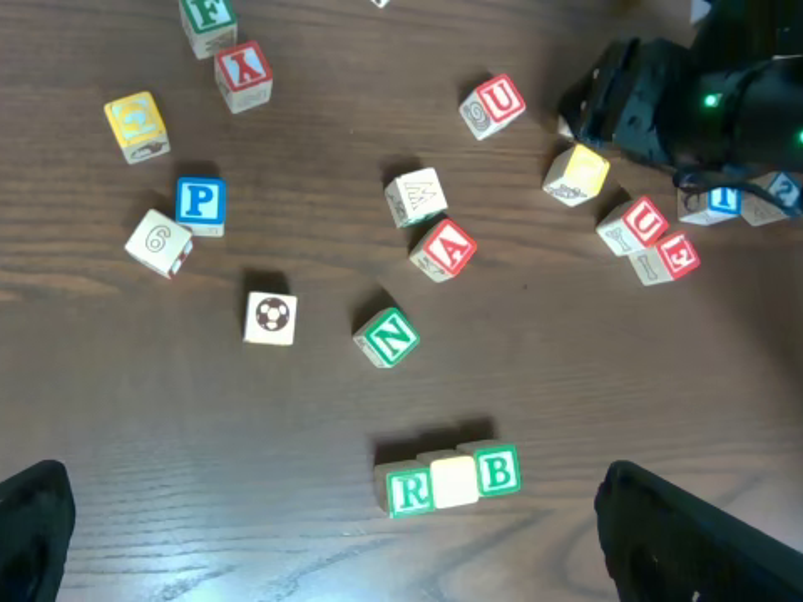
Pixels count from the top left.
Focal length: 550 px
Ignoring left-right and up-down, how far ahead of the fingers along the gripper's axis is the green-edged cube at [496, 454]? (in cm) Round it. I'd say 21 centimeters.
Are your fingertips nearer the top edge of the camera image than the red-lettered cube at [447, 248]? No.
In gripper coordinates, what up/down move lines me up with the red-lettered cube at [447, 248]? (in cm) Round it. In gripper coordinates, the vertical correction needed to align with the red-lettered cube at [447, 248] is 6 centimeters down.
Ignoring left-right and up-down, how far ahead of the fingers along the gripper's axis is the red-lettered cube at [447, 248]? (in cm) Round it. I'd say 28 centimeters.
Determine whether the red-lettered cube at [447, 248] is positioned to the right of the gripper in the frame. Yes.
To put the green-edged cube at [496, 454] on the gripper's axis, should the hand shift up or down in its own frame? For pointing at the green-edged cube at [496, 454], the required vertical shift in the tool frame is down.
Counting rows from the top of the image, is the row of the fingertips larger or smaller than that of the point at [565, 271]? The row number is larger for the fingertips.
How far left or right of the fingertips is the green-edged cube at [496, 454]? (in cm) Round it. For the green-edged cube at [496, 454]: 11 centimeters to the right.
